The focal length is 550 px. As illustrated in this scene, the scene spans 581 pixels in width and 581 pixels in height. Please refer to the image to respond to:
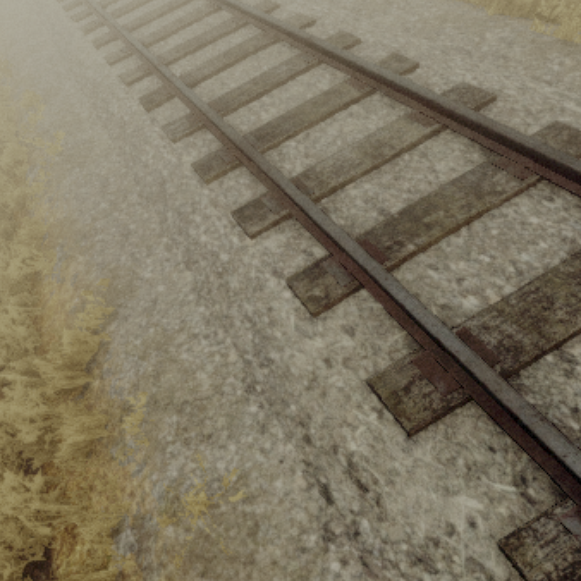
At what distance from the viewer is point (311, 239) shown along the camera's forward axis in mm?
4393

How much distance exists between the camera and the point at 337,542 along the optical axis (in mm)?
3184

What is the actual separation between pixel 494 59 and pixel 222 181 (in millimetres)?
3016

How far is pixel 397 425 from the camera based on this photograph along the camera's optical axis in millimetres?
3336

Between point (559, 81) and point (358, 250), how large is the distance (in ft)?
9.26

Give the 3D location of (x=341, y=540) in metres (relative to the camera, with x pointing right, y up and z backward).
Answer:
(0.23, -1.26, -3.19)

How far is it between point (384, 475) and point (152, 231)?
307 centimetres

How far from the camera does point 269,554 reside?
3209mm

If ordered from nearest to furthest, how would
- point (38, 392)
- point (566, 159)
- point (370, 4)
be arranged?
1. point (566, 159)
2. point (38, 392)
3. point (370, 4)

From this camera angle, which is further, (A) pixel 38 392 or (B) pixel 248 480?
(A) pixel 38 392

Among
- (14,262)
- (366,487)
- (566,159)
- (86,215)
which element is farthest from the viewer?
(86,215)

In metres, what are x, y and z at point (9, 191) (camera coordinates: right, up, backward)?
(-3.81, 1.33, -6.87)

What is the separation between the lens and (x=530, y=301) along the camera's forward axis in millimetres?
3578

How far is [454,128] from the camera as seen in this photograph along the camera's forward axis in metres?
4.72

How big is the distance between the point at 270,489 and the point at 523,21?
556cm

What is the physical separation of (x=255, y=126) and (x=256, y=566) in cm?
401

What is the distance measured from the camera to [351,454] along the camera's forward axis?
3335mm

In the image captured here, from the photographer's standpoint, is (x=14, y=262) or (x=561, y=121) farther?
(x=14, y=262)

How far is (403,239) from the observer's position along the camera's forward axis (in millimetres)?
4104

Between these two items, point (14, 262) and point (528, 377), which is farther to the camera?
point (14, 262)

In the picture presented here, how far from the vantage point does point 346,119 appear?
5.31 m

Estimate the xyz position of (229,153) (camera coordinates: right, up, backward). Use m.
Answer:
(-0.62, 1.38, -5.30)

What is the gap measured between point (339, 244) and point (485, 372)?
4.20 ft
